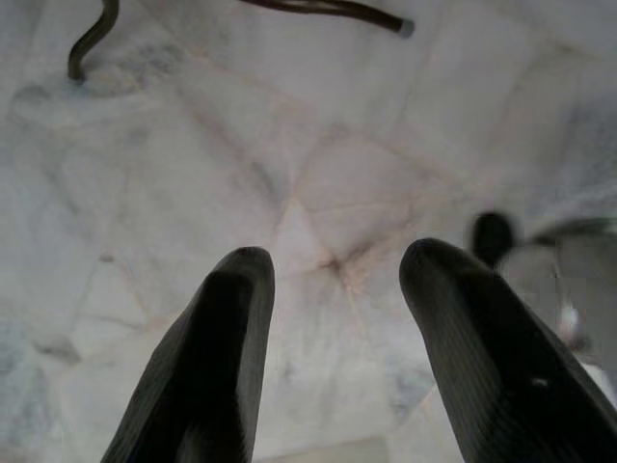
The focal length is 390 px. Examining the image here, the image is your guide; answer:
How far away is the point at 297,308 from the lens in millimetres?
706

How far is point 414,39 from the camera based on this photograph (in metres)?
0.644

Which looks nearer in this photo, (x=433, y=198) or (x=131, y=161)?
(x=433, y=198)

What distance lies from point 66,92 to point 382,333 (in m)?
0.829

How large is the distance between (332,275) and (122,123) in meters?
0.534

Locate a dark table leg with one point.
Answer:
(328, 11)

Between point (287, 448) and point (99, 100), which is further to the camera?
point (99, 100)

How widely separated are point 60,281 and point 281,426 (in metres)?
0.570

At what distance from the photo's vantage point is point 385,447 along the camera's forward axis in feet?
2.254

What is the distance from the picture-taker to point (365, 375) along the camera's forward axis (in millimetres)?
684

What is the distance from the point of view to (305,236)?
69.7 cm

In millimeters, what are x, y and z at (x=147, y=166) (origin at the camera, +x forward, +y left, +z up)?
(780, 327, 127)

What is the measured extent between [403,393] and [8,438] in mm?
910

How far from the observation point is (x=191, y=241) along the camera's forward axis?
2.466 ft

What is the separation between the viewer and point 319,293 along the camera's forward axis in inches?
27.40

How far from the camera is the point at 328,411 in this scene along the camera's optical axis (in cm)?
70.3

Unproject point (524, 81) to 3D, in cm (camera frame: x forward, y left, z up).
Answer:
(61.3, -34.1, 23.5)

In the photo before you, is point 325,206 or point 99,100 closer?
point 325,206
